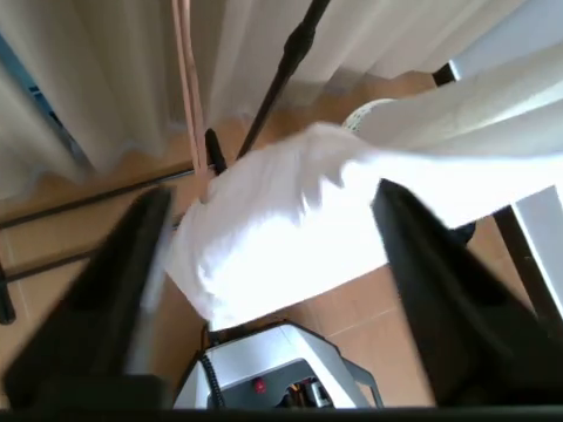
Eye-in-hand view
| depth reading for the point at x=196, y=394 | 3 feet |
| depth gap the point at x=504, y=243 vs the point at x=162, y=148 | 1 foot |
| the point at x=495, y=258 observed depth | 5 feet |
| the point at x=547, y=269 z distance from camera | 5 feet |
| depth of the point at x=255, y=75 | 4 feet |
